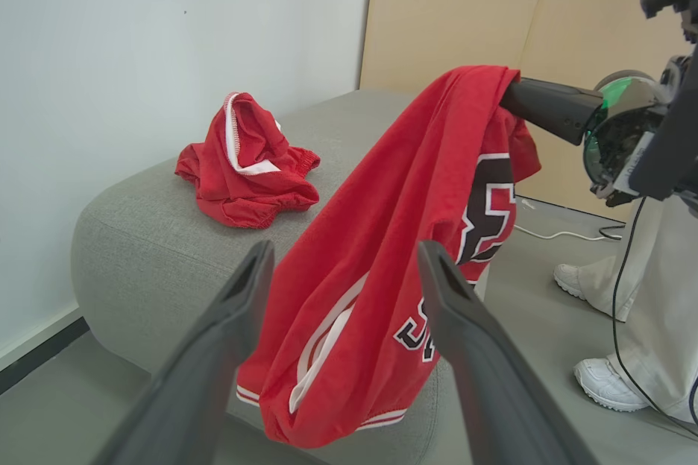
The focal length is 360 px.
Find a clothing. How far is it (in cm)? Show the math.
Pixel: (333, 374)
Opposite edges: (284, 441), (498, 67)
Size in pixels = sqrt((498 - 284)**2 + (441 - 67)**2) = 431 px
Real size ~ 29.8 cm
Distance = focal length * real size / size in pixels = 360 * 29.8 / 431 = 24.9 cm
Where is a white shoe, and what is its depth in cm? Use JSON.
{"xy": [602, 383], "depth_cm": 66.5}
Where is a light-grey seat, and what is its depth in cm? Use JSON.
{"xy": [154, 255], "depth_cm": 42.3}
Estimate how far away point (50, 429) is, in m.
0.51
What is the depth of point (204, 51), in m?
0.72
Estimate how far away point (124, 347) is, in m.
0.50
